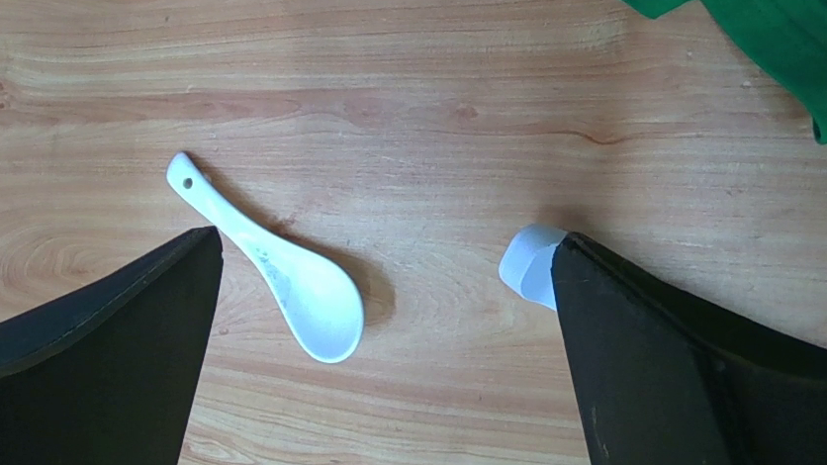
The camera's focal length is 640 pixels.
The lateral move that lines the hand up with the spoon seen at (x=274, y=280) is 55 millimetres to the left.
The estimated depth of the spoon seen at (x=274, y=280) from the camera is 319 millimetres.
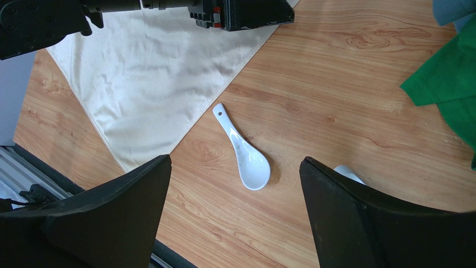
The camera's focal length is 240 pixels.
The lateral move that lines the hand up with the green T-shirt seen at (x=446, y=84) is 208 millimetres to the right.
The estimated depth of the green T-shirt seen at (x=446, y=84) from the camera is 232 millimetres.
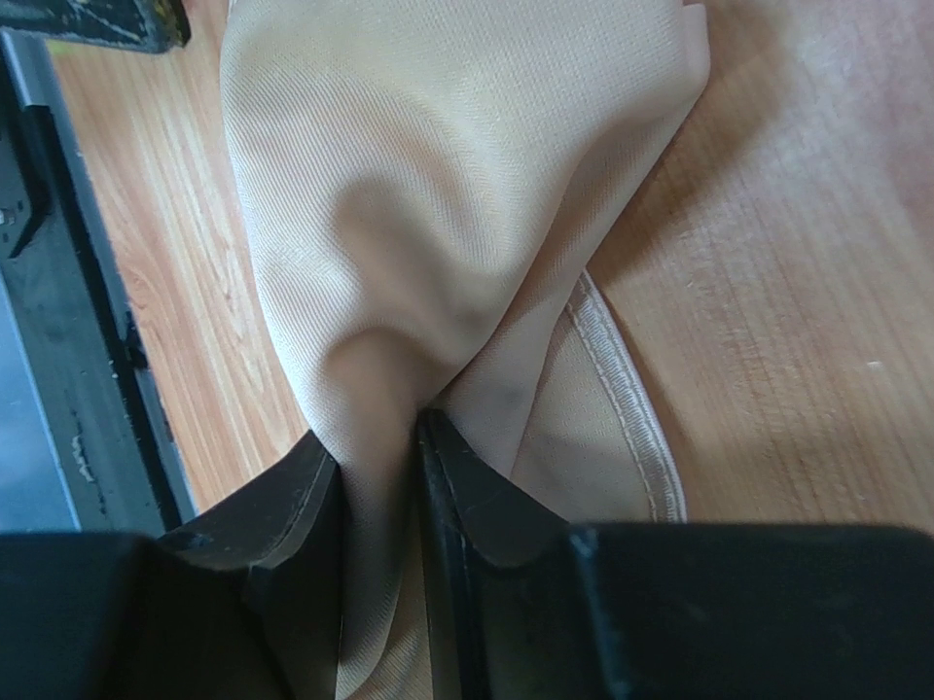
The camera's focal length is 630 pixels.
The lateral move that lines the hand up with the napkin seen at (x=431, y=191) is 7 millimetres to the right.
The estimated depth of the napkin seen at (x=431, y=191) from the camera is 99 millimetres.
